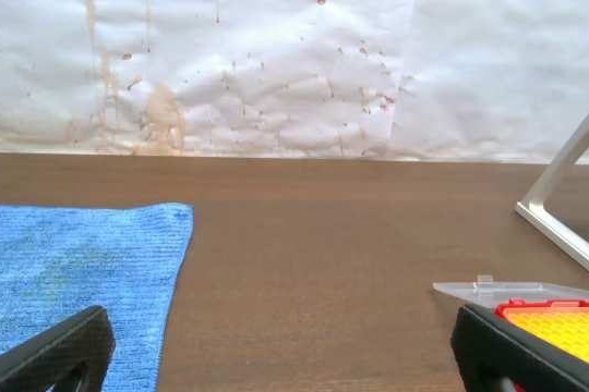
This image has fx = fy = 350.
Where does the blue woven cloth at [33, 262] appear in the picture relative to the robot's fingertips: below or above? The blue woven cloth at [33, 262] appears above the robot's fingertips in the picture.
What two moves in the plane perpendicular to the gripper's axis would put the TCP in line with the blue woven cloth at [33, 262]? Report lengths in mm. The alignment correction needed for the blue woven cloth at [33, 262] in the gripper's frame is 261 mm to the left and 147 mm down.
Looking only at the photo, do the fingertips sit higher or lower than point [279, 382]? In the photo, the fingertips appear higher than point [279, 382].
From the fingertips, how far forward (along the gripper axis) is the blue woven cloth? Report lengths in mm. Along the tool axis, the blue woven cloth sits beyond the tool tip by 204 mm.
